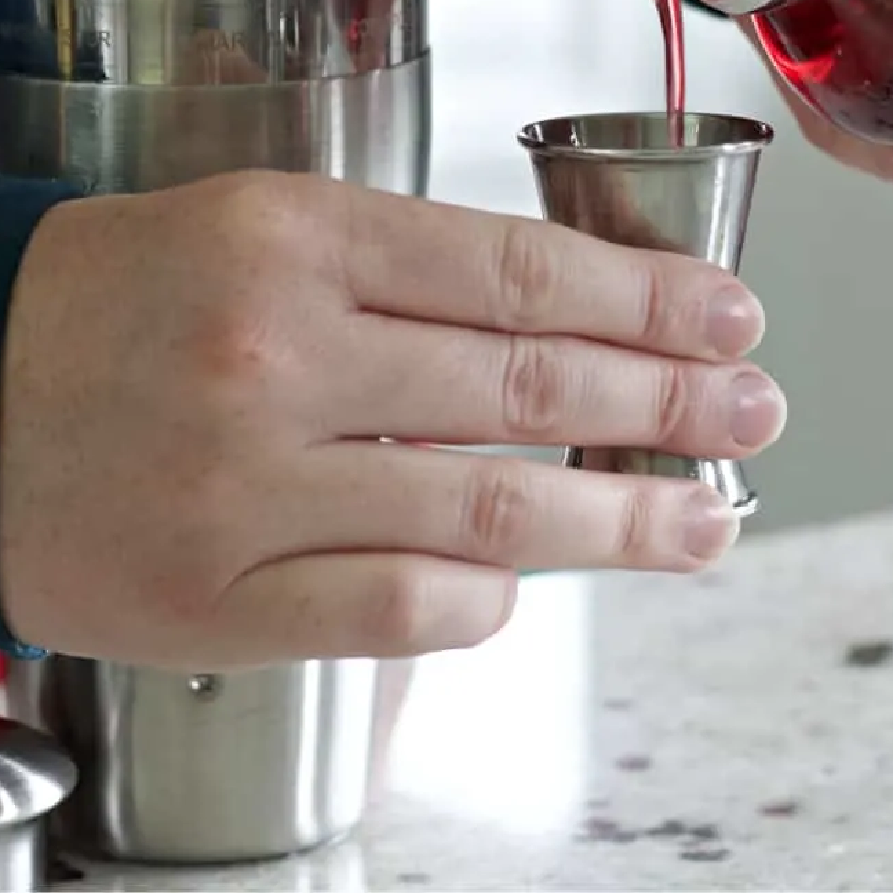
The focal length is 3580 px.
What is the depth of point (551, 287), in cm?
59.3
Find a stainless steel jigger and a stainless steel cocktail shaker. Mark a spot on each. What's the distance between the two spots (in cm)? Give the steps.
Stainless steel jigger: pixel (655, 215), depth ≈ 60.1 cm
Stainless steel cocktail shaker: pixel (145, 123), depth ≈ 64.1 cm
Gap in the image plane ≈ 9.0 cm
Depth gap = 64.1 - 60.1 = 4.0 cm
Straight-line distance = sqrt(gap in the image plane^2 + depth gap^2) = sqrt(9.0^2 + 4.0^2) = 9.8 cm
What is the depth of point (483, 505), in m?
0.59
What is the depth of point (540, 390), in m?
0.59
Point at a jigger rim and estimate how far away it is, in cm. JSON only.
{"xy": [644, 137], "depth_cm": 62.3}
